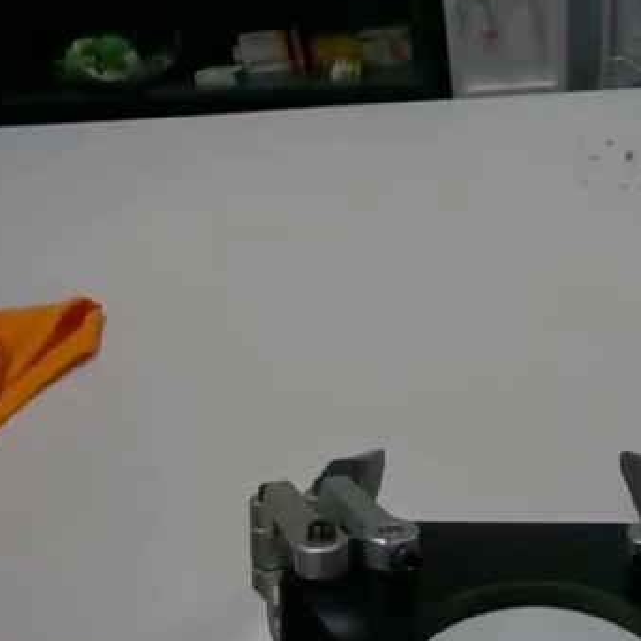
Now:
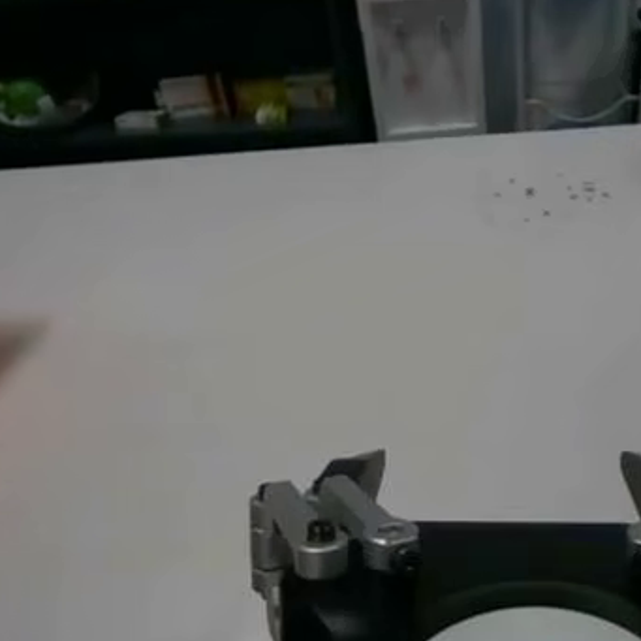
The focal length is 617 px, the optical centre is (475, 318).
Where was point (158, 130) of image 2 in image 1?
[236, 85]
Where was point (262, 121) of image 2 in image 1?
[337, 76]
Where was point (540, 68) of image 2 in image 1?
[627, 22]
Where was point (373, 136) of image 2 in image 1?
[449, 93]
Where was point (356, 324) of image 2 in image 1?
[431, 298]
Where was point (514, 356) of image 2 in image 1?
[608, 344]
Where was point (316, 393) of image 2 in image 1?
[387, 375]
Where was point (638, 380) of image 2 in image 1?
out of view
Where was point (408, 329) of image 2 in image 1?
[489, 307]
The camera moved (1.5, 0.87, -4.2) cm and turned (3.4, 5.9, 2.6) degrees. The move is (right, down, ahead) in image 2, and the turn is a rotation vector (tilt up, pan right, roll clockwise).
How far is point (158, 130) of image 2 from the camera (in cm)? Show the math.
Same point in image 1: (236, 85)
Lens distortion: small
With the camera's turn undone = (236, 85) rotated by (-3.4, -5.9, -2.6) degrees = (155, 129)
Parallax in x = 155 - 158 = -3 px, too small to triangulate
Depth by eye ≈ 177.8 cm
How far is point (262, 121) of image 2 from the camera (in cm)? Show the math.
Same point in image 1: (337, 76)
Lens distortion: small
With the camera's turn undone = (337, 76) rotated by (-3.4, -5.9, -2.6) degrees = (262, 119)
Parallax in y = 119 - 121 = -2 px, too small to triangulate
Depth by eye ≈ 174.5 cm
